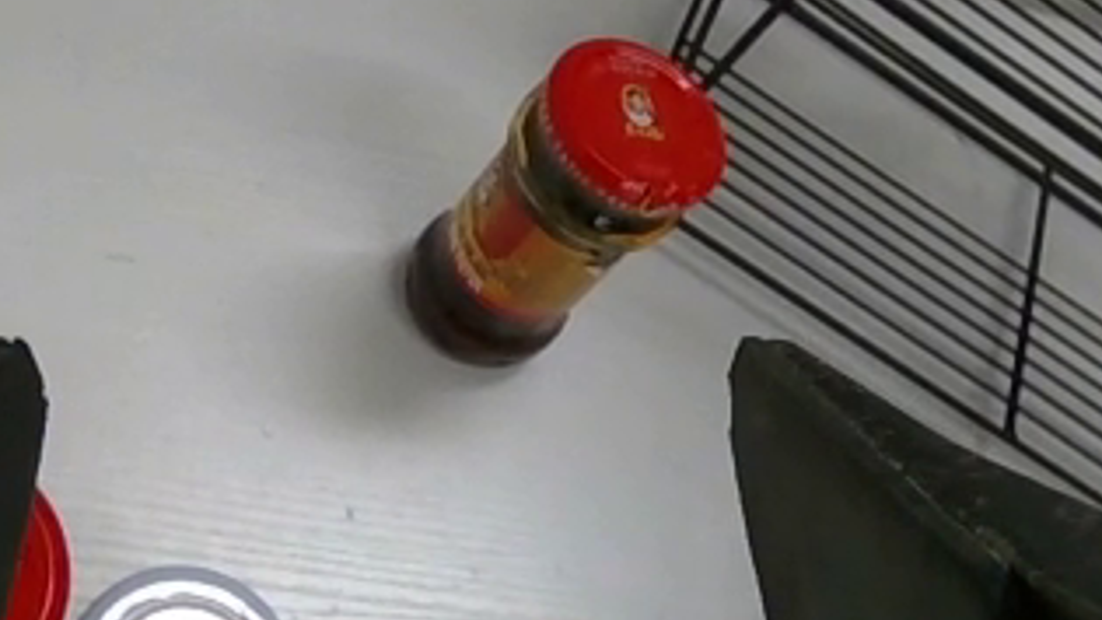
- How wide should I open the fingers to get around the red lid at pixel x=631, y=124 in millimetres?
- 64 millimeters.
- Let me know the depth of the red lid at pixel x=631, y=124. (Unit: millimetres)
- 437 millimeters.
